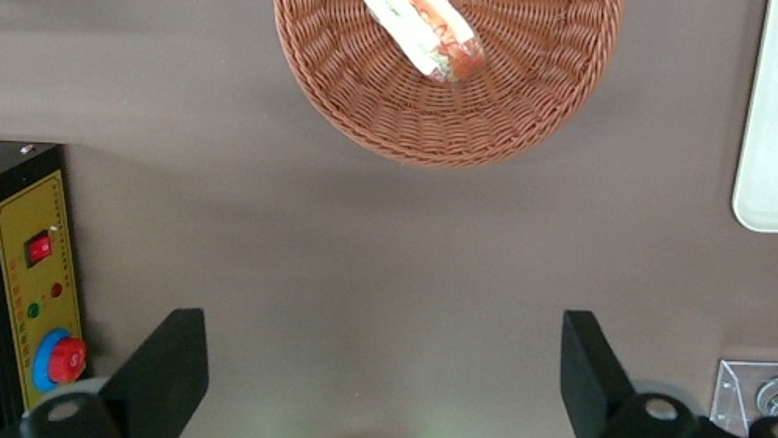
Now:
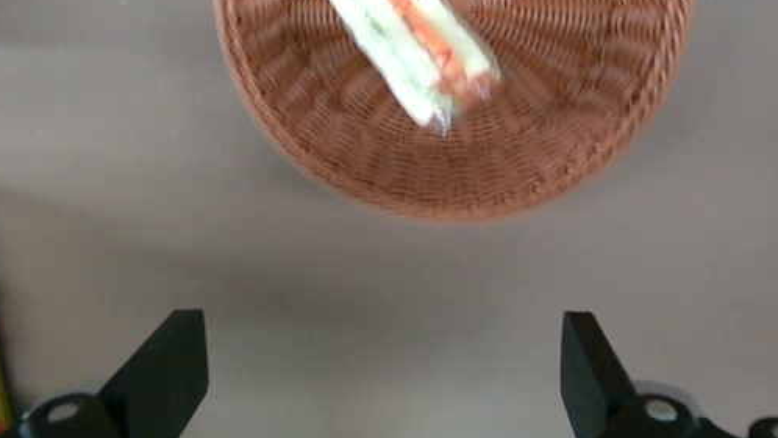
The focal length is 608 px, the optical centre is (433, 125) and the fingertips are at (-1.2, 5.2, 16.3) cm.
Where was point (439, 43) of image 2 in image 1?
[439, 20]
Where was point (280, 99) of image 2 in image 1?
[318, 70]
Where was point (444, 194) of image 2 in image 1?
[441, 146]
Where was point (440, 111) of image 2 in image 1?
[439, 67]
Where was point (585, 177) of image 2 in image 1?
[547, 129]
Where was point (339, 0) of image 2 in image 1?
out of view
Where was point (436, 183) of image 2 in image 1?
[435, 137]
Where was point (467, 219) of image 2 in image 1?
[459, 162]
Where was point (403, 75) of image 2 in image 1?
[413, 43]
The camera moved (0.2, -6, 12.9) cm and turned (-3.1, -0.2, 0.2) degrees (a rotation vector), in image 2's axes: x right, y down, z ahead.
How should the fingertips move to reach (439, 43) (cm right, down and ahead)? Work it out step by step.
Same point in image 1: (439, 20)
Lens distortion: small
Without the rotation = (439, 20) rotated by (3.1, 0.2, -0.2) degrees = (441, -14)
Disparity in y = -14 - 43 = -57 px
Pixels from centre = -14 - 125 = -139 px
Depth = (focal length × move down - pixels from centre × move ahead) / disparity = (608 × (-6) - (-139) × 12.9) / (-57) = (-3648 - (-1793.1)) / (-57) = -1854.9 / (-57) = 32.5 cm
Right of the camera = (x - centre x) × depth / focal length = (439 - 433) × 32.5 / 608 = 0.3 cm
Down from the camera = (y - centre y) × depth / focal length = (43 - 125) × 32.5 / 608 = -4.4 cm
Offset = (right, down, depth) - fingertips = (0.3, -4.4, 32.5) - (-1.2, 5.2, 16.3) = (1.5, -9.6, 16.2) cm
Would closing now pinch that exact spot? no
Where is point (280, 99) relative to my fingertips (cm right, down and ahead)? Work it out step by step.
Same point in image 1: (318, 70)
Lens distortion: small
Without the rotation = (318, 70) rotated by (3.1, 0.2, -0.2) degrees = (319, 37)
Disparity in y = 37 - 99 = -62 px
Pixels from centre = 37 - 125 = -88 px
Depth = (focal length × move down - pixels from centre × move ahead) / disparity = (608 × (-6) - (-88) × 12.9) / (-62) = (-3648 - (-1135.2)) / (-62) = -2512.8 / (-62) = 40.5 cm
Right of the camera = (x - centre x) × depth / focal length = (280 - 433) × 40.5 / 608 = -10.2 cm
Down from the camera = (y - centre y) × depth / focal length = (99 - 125) × 40.5 / 608 = -1.7 cm
Offset = (right, down, depth) - fingertips = (-10.2, -1.7, 40.5) - (-1.2, 5.2, 16.3) = (-9.0, -6.9, 24.2) cm
Would closing now pinch that exact spot? no
